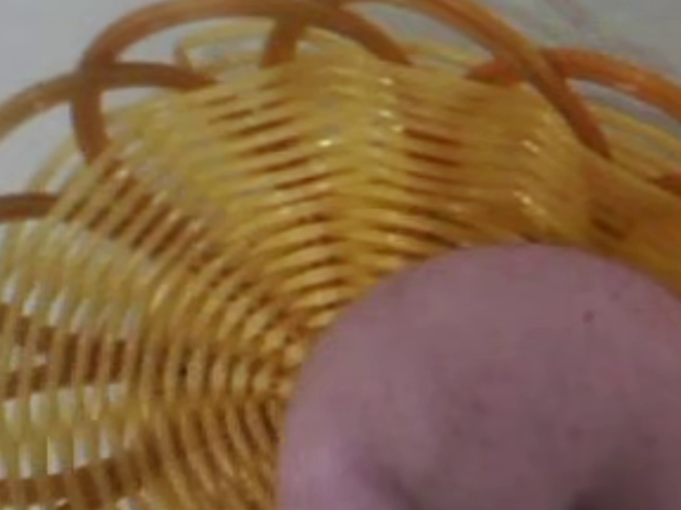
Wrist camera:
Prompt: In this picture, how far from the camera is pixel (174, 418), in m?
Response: 0.182

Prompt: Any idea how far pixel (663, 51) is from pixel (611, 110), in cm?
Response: 1.9

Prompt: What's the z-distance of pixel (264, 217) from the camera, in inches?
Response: 6.9

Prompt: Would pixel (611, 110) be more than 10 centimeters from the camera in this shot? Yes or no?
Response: yes

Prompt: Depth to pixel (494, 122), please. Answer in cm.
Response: 16.8

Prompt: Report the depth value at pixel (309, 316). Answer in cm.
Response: 17.4

